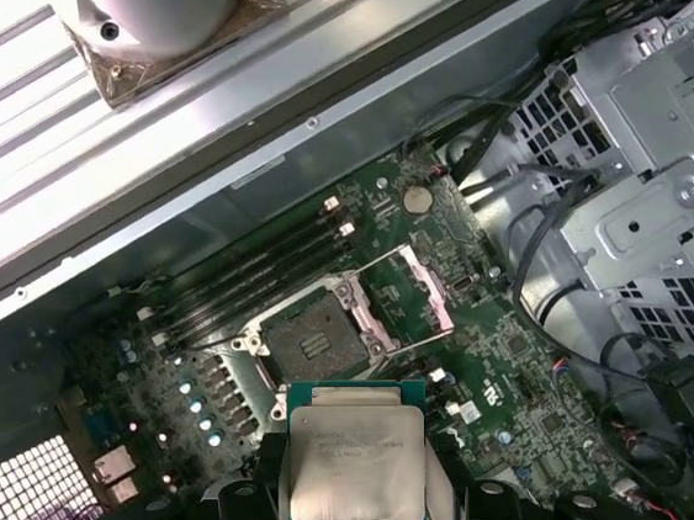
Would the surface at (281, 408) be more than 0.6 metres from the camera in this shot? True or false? false
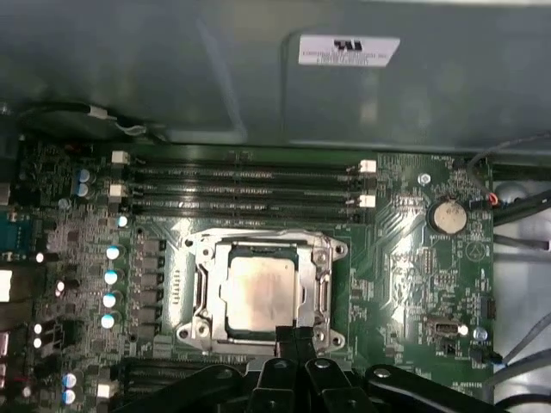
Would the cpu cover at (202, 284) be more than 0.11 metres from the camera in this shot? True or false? true
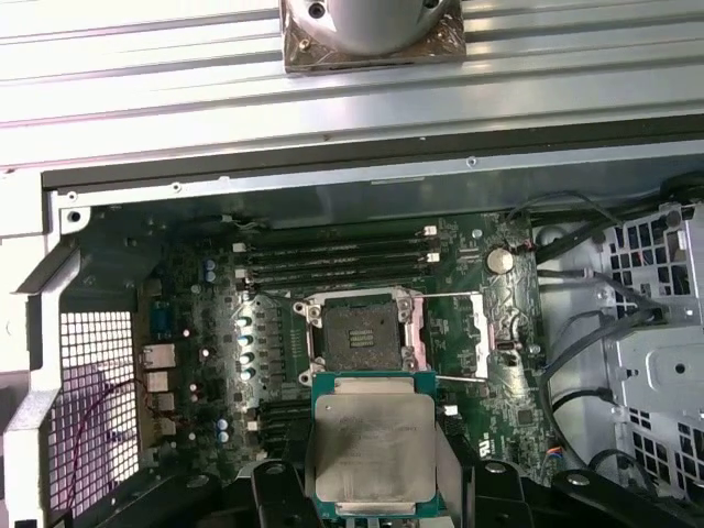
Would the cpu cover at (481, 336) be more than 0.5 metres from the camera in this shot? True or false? false
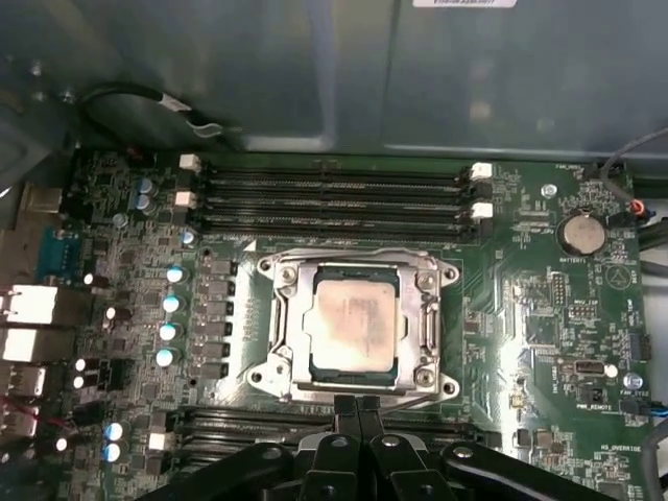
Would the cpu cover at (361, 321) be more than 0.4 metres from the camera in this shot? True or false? false
